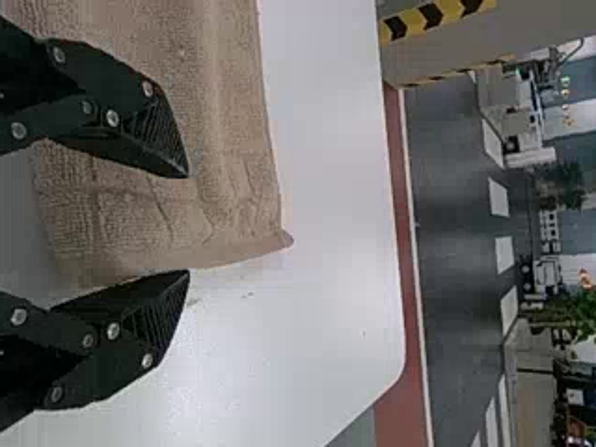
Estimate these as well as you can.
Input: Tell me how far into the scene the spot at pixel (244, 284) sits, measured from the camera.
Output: I'd say 28.1 centimetres.
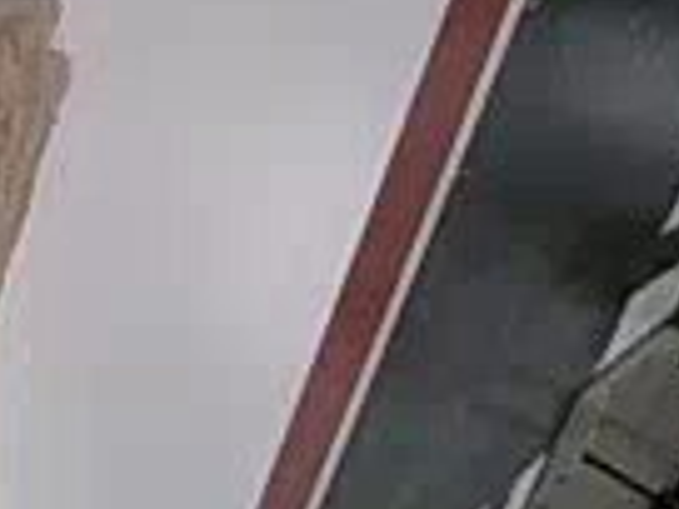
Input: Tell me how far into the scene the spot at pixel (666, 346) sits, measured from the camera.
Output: I'd say 830.1 centimetres.
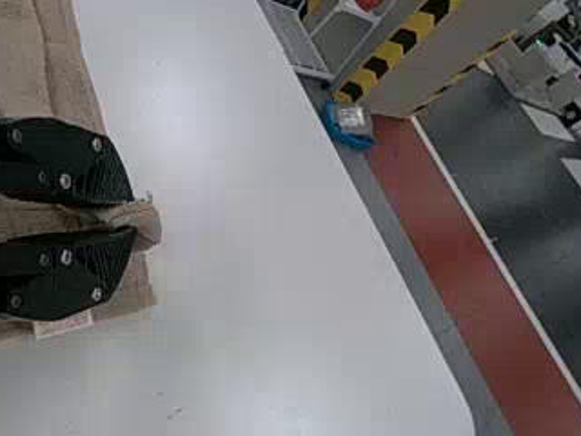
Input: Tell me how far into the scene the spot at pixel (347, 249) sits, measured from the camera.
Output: I'd say 39.3 centimetres.
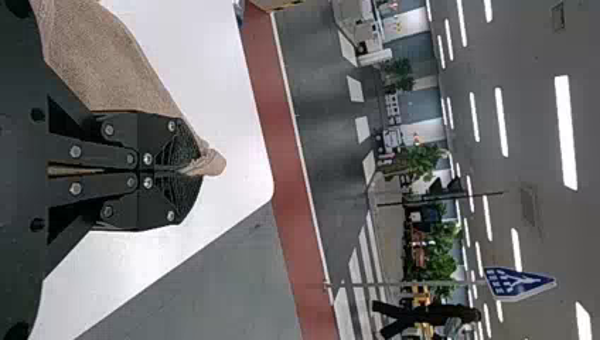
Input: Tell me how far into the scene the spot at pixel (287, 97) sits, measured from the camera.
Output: I'd say 322.0 centimetres.
